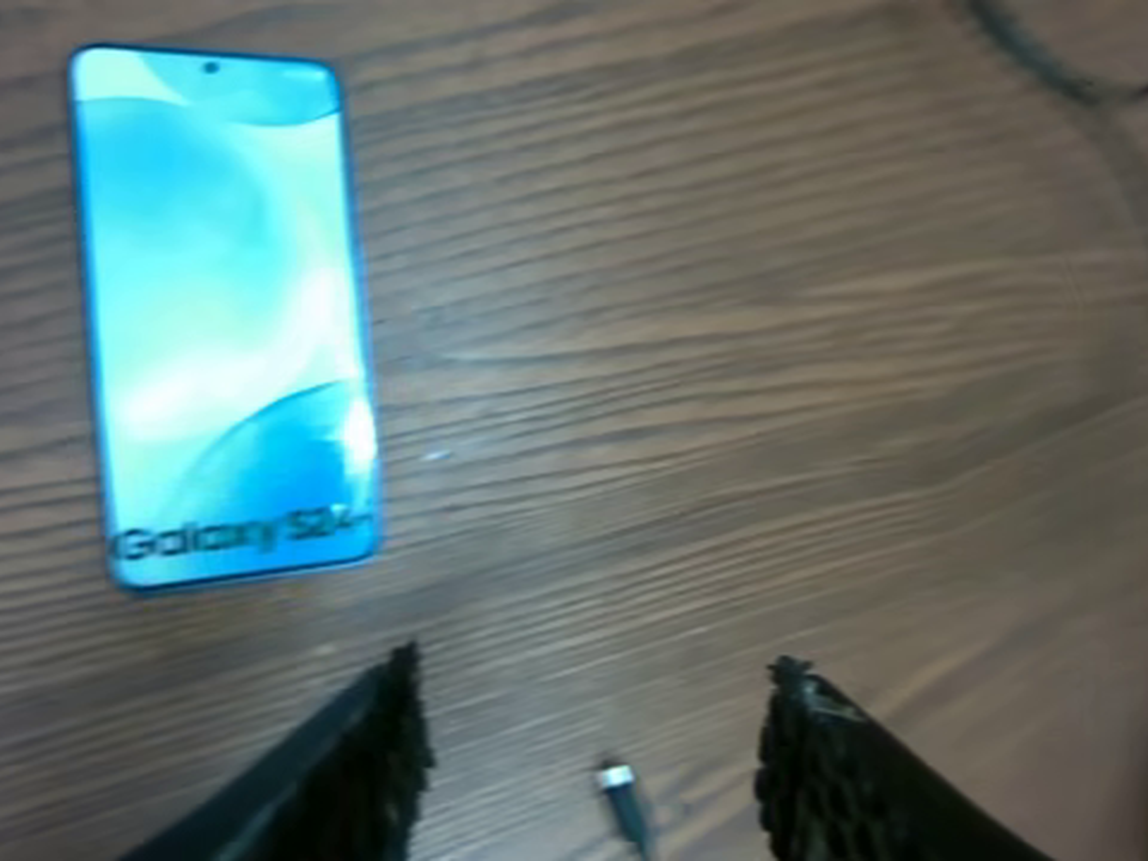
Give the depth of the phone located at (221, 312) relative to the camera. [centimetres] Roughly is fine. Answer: approx. 22 cm
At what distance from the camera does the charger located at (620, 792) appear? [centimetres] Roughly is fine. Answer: approx. 27 cm
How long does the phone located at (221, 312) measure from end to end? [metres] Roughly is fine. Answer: approx. 0.15 m
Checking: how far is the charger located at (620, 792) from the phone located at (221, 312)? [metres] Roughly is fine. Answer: approx. 0.20 m
